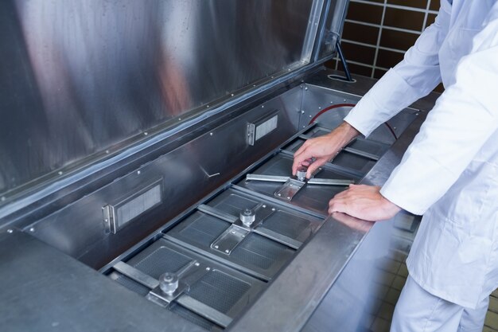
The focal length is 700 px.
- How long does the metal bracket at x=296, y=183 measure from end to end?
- Roughly 0.34 m
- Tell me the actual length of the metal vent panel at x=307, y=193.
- Roughly 0.38 m
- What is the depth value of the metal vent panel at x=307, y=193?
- Roughly 2.16 m
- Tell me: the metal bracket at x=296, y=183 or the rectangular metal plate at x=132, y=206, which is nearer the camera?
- The rectangular metal plate
